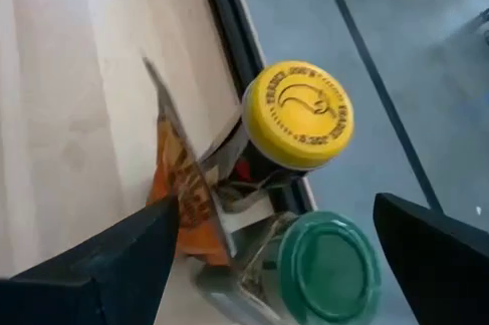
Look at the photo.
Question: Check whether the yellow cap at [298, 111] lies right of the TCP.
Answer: Yep.

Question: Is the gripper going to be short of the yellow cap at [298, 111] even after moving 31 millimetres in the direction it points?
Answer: Yep.

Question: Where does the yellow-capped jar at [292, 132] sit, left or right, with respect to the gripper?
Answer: right

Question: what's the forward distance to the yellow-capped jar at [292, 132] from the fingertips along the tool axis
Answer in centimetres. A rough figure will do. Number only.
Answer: 3

